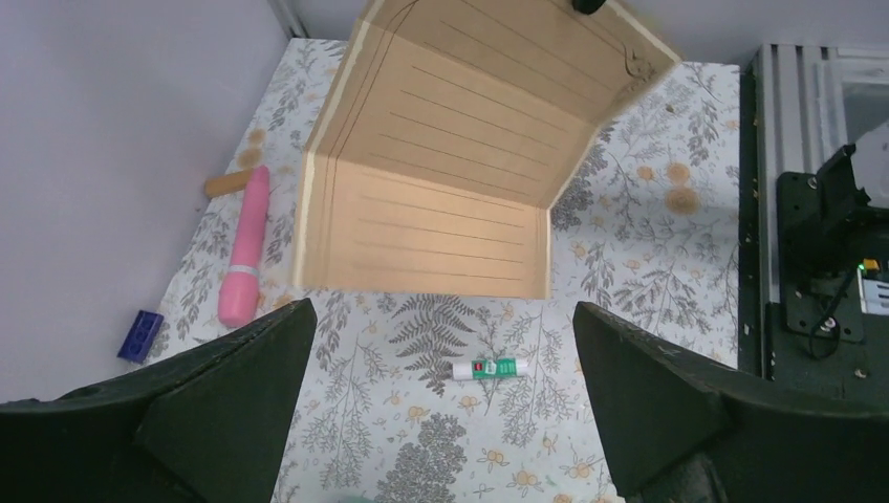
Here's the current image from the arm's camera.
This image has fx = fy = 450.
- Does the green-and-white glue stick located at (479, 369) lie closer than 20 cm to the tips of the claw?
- No
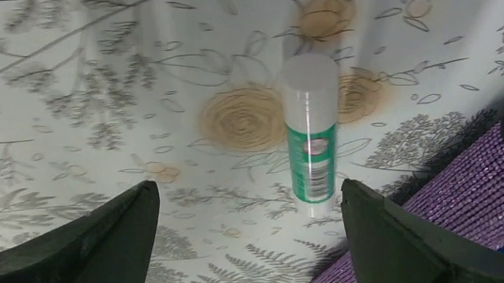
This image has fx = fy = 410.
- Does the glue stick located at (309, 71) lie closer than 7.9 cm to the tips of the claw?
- Yes
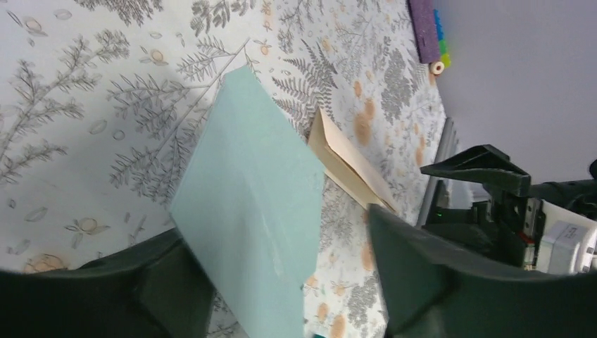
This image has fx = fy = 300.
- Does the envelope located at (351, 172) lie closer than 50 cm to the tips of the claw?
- Yes
